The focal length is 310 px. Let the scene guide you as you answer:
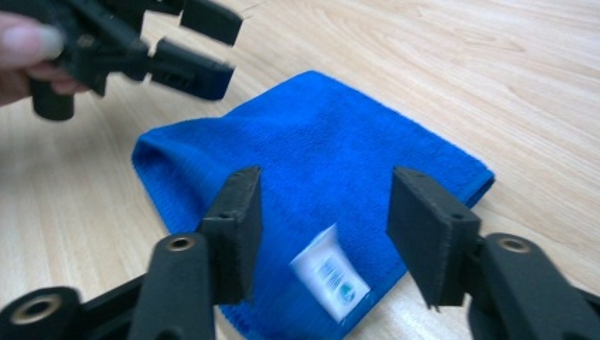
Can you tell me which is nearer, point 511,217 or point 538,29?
point 511,217

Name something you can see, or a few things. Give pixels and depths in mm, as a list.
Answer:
- white label [329, 272]: 130 mm
- cloth [319, 128]: 197 mm

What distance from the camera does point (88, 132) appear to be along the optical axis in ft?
0.835

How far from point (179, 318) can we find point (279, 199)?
4.89 inches

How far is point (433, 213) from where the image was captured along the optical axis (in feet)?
0.243

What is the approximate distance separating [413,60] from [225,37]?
15.4 cm

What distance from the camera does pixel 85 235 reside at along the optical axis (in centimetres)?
18.9

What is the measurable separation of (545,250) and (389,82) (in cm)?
15.1

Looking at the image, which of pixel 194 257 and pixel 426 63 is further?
pixel 426 63

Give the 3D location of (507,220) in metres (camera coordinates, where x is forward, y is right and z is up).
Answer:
(0.159, 0.108, -0.026)

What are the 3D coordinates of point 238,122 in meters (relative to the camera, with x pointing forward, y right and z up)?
(0.207, -0.041, 0.032)

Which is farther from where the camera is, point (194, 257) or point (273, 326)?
point (273, 326)

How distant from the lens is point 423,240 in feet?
0.261

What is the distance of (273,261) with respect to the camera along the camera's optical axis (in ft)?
0.471

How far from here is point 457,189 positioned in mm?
144

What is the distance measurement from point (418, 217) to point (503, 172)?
130 mm

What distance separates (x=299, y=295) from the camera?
136 mm

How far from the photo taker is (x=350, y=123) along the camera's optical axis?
19.6 centimetres
